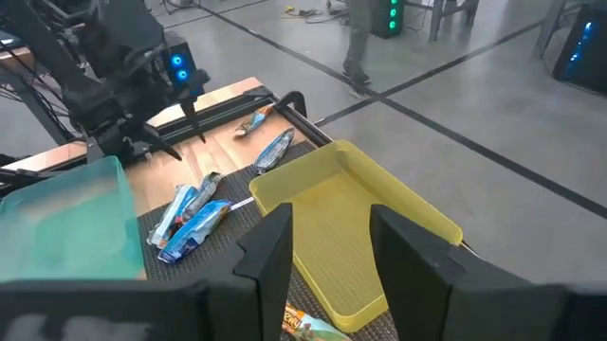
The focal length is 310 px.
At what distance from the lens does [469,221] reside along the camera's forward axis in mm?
1428

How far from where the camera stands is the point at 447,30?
3253 mm

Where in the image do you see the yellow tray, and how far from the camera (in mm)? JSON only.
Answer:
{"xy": [356, 205], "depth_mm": 498}

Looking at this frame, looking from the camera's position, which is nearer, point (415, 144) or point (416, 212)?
point (416, 212)

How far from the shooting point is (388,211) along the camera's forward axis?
0.310 feet

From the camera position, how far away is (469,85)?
7.703 feet

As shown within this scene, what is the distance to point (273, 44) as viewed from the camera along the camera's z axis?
3.589 m

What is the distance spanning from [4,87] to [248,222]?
5.809 ft

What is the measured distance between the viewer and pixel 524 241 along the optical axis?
131.2cm

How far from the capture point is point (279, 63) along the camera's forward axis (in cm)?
315.3

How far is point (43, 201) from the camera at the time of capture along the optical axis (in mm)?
568

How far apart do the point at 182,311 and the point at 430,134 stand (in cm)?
211.4

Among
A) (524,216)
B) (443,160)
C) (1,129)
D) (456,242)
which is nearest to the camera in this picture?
(456,242)

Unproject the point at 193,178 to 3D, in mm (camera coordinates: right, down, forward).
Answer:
(-218, 20, 604)

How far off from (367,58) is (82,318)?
3.230m

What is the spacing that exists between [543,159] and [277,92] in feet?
6.389

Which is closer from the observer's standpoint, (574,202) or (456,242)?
(456,242)

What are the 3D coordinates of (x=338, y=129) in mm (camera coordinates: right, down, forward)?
(244, -273, 2138)
